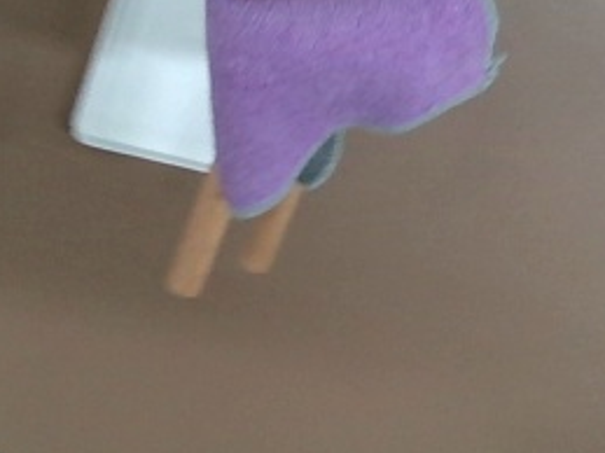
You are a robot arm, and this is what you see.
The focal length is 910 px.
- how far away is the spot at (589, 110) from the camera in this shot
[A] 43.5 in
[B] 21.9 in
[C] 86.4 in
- B
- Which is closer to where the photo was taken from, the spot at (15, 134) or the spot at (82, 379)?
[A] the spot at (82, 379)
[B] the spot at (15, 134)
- B
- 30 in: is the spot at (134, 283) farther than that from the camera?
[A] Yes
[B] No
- B
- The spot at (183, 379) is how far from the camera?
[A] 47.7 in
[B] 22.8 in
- B
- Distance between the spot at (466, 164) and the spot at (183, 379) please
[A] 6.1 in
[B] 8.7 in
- B
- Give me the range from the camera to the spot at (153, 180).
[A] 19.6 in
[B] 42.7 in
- A
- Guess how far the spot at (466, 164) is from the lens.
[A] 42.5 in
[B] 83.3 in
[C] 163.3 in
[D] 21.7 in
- D
